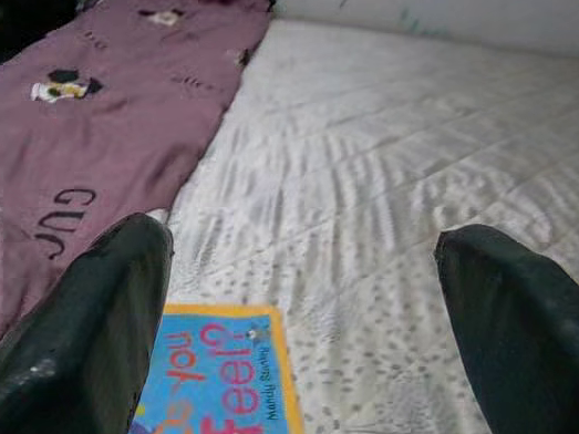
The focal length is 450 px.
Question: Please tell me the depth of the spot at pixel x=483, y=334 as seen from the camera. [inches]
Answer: 3.3 inches

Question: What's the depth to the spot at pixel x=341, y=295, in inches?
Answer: 18.2 inches

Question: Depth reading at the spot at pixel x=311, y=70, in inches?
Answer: 40.0 inches

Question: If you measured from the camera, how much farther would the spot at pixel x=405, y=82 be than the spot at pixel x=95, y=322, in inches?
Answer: 37.9 inches

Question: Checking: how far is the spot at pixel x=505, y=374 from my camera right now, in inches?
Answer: 3.0 inches

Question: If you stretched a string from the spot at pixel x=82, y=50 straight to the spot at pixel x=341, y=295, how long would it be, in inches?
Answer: 29.5 inches

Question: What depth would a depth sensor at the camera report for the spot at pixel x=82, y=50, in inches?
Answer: 34.7 inches

